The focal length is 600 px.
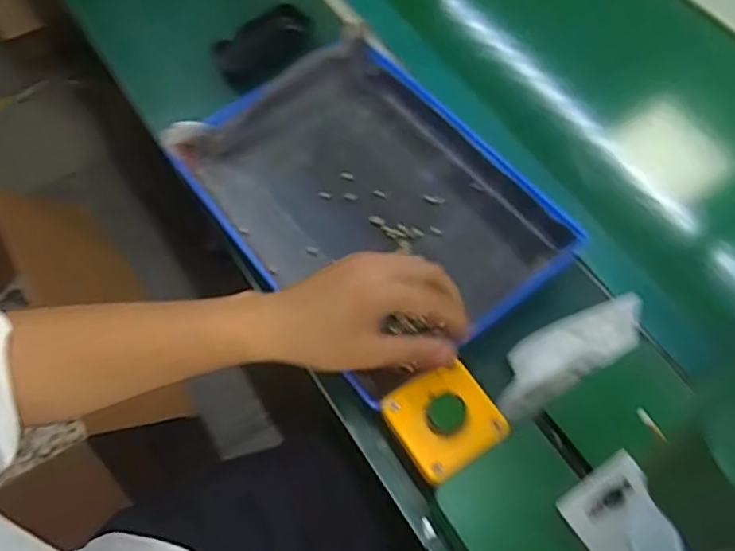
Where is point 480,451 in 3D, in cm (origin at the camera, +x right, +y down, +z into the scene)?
(7.8, 12.0, 41.3)

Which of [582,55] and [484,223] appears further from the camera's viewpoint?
[582,55]

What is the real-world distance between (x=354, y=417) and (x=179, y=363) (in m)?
0.14

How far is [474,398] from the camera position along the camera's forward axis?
0.43 m

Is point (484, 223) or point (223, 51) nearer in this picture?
point (484, 223)

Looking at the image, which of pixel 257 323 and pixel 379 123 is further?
pixel 379 123

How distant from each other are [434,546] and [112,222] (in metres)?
1.31

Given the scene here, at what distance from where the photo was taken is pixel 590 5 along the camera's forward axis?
0.73 m

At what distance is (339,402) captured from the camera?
483mm

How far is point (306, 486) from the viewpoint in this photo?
23.05 inches

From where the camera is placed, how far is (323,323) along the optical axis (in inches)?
16.20

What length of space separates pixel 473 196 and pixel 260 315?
24.8 cm

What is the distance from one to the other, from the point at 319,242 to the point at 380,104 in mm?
177

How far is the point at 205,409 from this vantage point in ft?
4.29

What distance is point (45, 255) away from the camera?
3.772 feet

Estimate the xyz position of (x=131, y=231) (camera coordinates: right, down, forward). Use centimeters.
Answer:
(-58.4, -10.9, 149.5)

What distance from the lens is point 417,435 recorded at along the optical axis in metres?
0.42

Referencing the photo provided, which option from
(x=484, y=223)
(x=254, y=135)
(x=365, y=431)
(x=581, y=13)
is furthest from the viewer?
(x=581, y=13)

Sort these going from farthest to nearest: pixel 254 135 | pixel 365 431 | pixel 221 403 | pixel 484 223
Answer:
1. pixel 221 403
2. pixel 254 135
3. pixel 484 223
4. pixel 365 431

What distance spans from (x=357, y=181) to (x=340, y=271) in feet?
0.59

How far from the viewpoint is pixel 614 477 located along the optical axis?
0.38 meters

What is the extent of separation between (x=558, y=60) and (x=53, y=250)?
95.5 cm

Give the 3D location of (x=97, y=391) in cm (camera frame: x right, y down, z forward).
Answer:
(-19.4, 8.3, 43.3)
